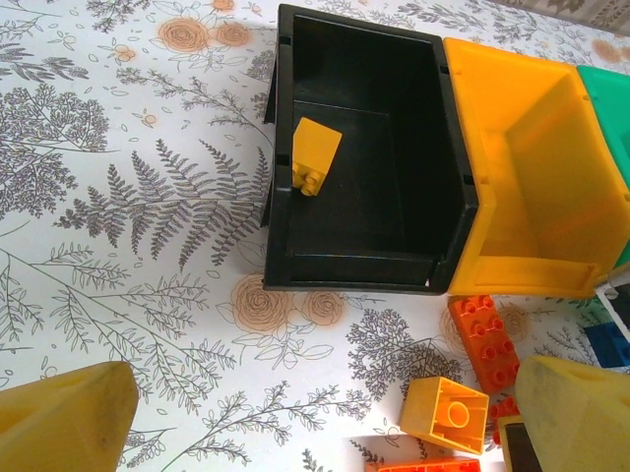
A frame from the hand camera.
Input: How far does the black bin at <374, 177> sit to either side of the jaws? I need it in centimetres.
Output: 4 to the right
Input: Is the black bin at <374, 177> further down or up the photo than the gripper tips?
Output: up
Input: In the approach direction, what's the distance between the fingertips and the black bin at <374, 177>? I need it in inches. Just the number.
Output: 9
